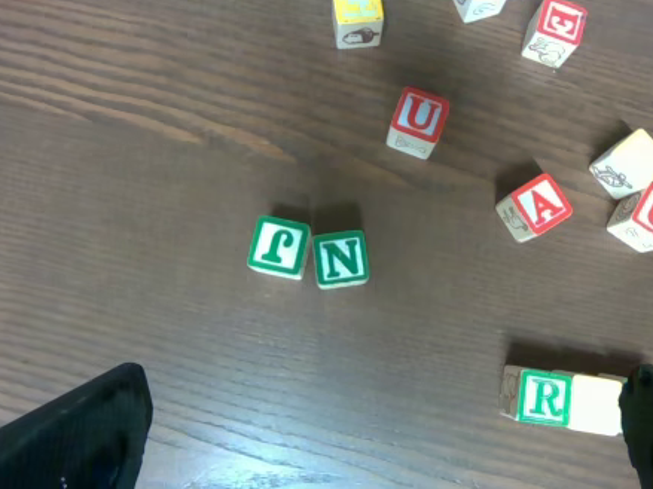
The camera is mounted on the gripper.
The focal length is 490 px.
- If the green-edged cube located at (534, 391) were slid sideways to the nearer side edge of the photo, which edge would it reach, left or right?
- right
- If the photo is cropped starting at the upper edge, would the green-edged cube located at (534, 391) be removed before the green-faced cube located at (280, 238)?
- no
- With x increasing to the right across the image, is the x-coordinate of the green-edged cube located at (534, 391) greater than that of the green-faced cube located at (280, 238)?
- yes
